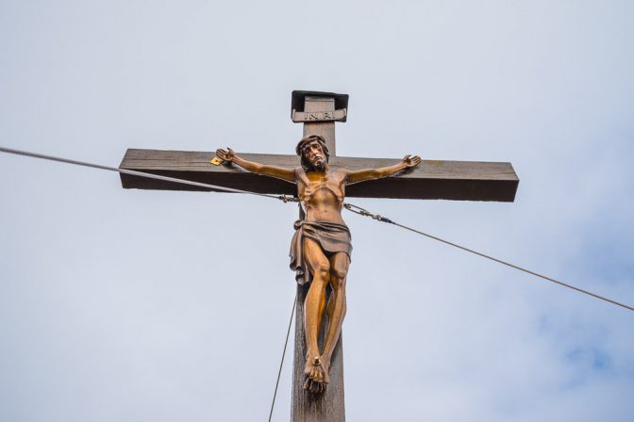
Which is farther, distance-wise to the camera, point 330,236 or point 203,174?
point 203,174

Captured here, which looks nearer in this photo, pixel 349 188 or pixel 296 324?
pixel 296 324

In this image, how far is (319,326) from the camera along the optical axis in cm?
355

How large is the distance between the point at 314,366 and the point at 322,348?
7.5 inches

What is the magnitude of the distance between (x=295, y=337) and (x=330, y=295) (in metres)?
0.30

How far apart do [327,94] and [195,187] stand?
1201mm

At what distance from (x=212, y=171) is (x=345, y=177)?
902 millimetres

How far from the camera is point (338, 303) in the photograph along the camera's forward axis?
11.8 ft

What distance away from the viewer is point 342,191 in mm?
4199

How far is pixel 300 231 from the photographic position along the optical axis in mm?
3803

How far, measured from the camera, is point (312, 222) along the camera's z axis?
3.84m

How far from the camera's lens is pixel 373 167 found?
464 centimetres

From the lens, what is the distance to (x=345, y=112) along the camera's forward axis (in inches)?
193

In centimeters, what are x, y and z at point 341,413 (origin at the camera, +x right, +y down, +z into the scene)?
(12, 98, 328)

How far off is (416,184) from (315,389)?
1897 millimetres

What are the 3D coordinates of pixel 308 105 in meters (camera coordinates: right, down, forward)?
(-0.07, -0.77, 4.93)

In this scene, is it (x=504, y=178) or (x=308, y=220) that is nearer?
(x=308, y=220)

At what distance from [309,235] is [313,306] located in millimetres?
432

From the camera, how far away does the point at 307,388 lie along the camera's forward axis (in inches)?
129

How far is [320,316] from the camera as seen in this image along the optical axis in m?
3.54

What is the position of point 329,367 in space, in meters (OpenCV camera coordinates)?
(0.06, 0.80, 3.43)
